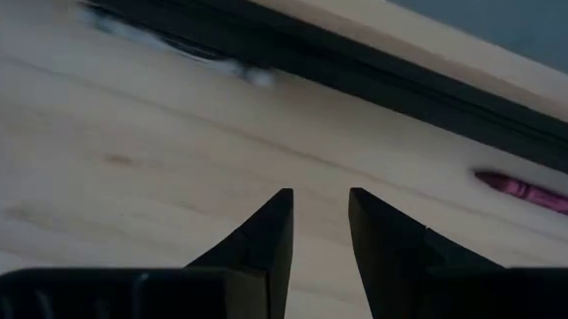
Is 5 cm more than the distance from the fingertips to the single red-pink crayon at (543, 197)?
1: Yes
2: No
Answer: 2
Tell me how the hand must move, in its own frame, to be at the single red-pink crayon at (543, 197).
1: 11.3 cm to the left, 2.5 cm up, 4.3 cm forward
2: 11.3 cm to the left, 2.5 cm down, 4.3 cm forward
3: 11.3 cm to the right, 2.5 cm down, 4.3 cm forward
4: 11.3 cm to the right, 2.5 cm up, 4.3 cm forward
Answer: 3
